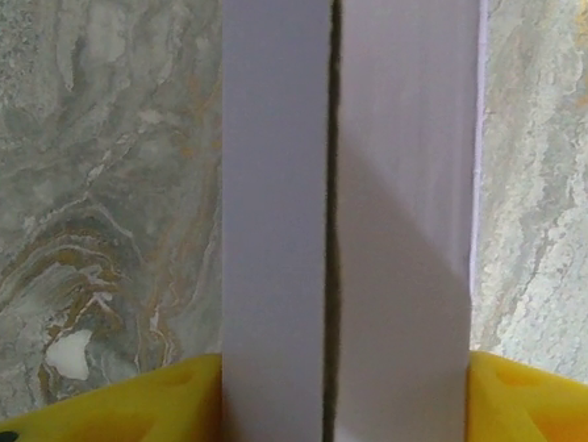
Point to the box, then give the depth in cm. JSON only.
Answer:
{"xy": [407, 204], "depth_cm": 7.8}

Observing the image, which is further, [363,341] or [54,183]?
[54,183]

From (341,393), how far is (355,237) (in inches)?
0.94

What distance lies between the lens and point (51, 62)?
20.9 cm

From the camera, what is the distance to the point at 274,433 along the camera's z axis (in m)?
0.08

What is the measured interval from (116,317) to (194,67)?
10.9 cm

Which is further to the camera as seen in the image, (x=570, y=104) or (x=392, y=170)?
(x=570, y=104)

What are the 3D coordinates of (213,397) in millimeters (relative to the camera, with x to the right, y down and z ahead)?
(-12, 27, 82)

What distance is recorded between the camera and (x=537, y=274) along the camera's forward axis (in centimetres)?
22.6

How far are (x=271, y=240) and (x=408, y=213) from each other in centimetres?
2.1

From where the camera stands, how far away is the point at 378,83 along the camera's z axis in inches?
2.96

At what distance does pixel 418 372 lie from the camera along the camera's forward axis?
80mm

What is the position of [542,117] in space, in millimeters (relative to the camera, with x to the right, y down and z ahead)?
(109, -45, 217)

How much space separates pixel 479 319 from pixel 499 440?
0.17 meters

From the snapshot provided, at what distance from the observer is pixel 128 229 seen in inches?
8.62

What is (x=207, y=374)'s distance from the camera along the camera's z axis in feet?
0.28

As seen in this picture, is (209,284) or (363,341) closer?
(363,341)

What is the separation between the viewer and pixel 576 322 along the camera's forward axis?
230 mm
